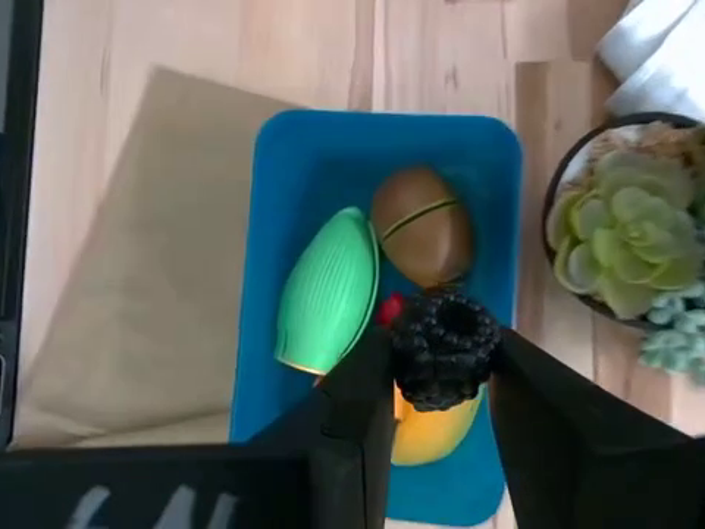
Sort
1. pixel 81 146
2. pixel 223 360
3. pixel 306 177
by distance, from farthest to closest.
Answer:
pixel 81 146
pixel 223 360
pixel 306 177

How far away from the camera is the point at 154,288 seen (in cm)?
31.4

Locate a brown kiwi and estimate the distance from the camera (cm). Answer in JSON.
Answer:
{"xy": [423, 227], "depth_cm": 23.3}

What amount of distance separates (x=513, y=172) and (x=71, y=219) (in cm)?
28.2

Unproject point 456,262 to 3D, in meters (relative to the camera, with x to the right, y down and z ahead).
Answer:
(0.053, -0.001, 0.238)

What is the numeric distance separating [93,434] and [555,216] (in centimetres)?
30.2

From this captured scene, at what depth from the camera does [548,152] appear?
0.28 metres

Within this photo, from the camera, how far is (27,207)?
1.103ft

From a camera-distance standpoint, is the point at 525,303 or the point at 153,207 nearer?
the point at 525,303

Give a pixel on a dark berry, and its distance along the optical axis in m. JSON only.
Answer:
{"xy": [439, 350], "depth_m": 0.093}

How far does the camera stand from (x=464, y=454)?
247 mm

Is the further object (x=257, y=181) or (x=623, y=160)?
(x=257, y=181)

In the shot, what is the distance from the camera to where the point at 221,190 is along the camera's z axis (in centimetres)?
31.1

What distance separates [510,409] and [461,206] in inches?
6.70

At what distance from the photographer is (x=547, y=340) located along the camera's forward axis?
26.7cm

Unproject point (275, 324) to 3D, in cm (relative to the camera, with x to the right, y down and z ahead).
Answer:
(-4.0, 3.2, 25.8)

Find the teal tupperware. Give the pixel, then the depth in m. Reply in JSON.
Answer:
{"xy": [294, 169], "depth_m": 0.260}

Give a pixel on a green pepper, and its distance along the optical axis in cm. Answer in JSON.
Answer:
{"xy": [331, 309], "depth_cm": 24.5}

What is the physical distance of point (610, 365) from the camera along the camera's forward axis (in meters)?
0.26

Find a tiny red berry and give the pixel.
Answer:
[391,309]

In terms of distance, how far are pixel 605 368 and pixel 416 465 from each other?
0.400ft

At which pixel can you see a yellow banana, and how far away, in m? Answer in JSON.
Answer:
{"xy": [428, 432], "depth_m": 0.235}

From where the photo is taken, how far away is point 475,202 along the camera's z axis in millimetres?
253
